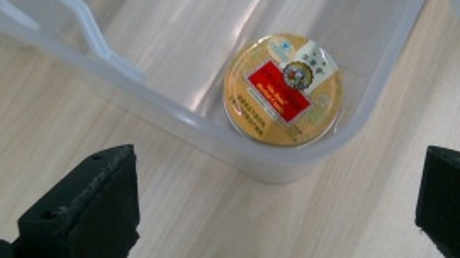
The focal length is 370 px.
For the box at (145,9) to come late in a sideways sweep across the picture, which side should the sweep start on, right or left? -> Right
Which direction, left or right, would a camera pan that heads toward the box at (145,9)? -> Left
